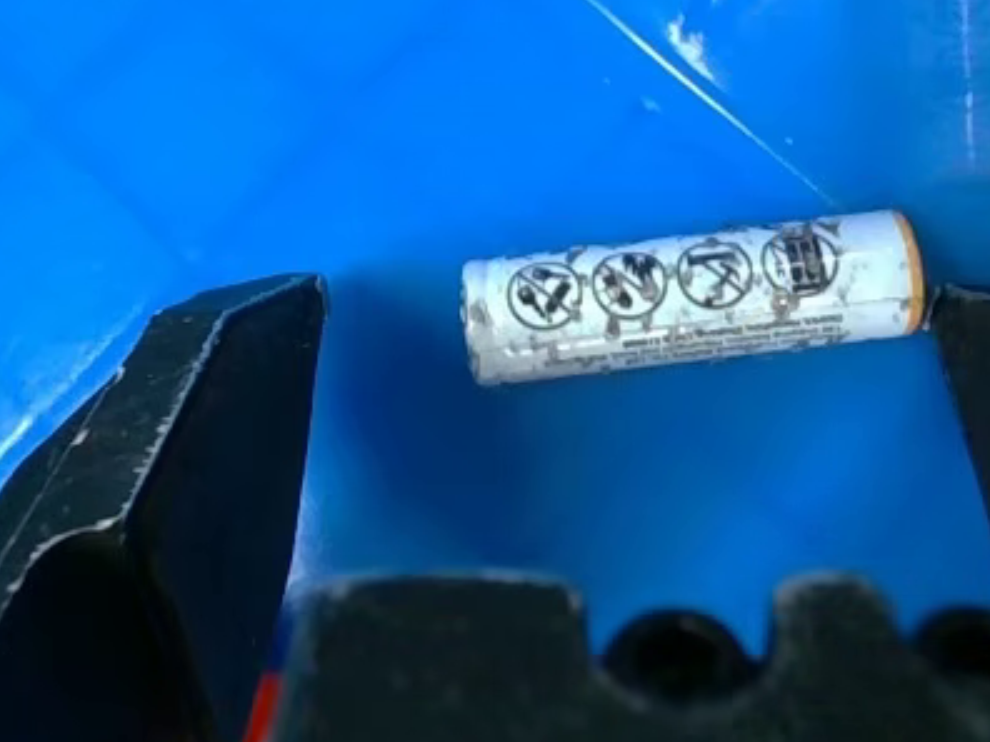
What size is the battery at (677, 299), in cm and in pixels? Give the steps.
Physical size ≈ 4.6 cm
Endpoints: (464, 325), (921, 270)
Size in the image = √((921 - 464)² + (325 - 270)²) = 460 px
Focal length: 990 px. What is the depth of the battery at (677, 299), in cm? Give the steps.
Depth = focal length × physical size / size in the image = 990 × 4.6 / 460 = 9.9 cm
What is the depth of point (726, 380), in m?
0.10
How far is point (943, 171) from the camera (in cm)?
9.7
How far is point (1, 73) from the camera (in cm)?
11.5
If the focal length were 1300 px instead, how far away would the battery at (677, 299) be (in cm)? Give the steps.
Depth = focal length × physical size / size in the image = 1300 × 4.6 / 460 = 13.0 cm
